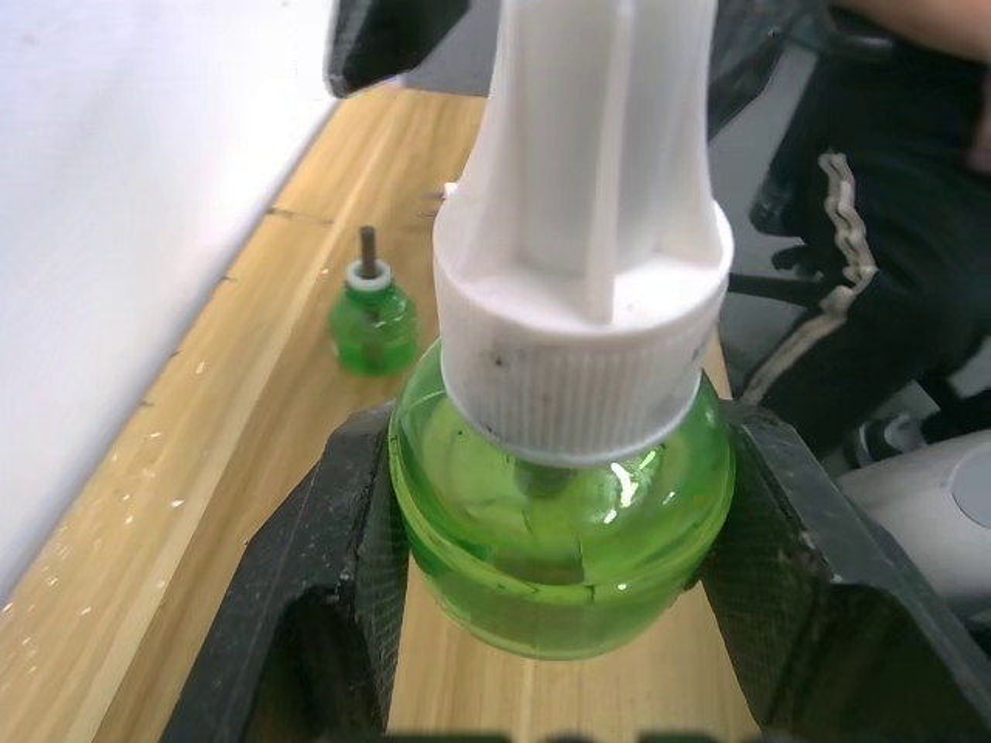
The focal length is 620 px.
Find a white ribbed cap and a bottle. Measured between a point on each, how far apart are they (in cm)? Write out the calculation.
White ribbed cap: pixel (569, 356), depth ≈ 5.5 cm
Bottle: pixel (562, 452), depth ≈ 6.1 cm
Gap in the image plane ≈ 0.9 cm
Depth gap = 6.1 - 5.5 = 0.6 cm
Straight-line distance = sqrt(gap in the image plane^2 + depth gap^2) = sqrt(0.9^2 + 0.6^2) = 1.1 cm
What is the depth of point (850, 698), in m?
0.062
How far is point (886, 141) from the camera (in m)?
0.831
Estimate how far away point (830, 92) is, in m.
0.862
